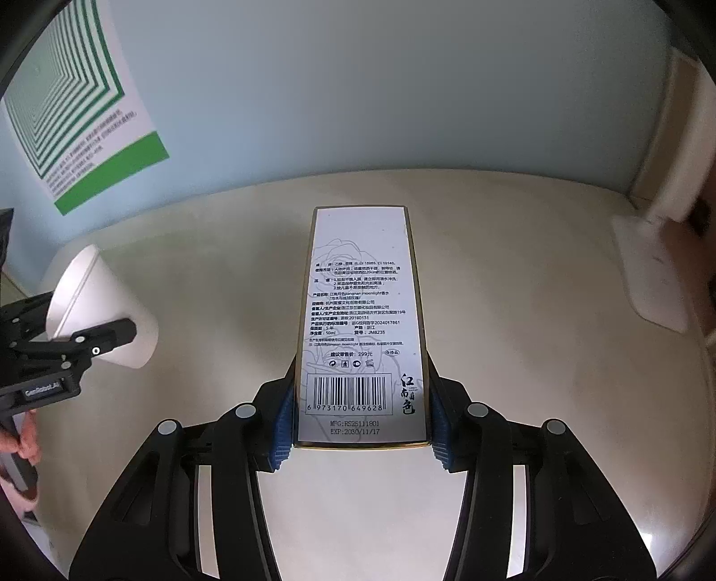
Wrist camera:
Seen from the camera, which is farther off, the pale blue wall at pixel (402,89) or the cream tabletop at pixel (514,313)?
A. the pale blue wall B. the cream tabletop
A
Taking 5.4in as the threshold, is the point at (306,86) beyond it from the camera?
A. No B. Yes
B
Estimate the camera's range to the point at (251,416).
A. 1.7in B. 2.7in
B
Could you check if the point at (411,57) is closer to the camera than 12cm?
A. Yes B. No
B
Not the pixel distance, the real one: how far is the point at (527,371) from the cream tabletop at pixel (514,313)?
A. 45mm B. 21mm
A
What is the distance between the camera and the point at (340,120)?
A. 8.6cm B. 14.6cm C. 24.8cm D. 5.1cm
C
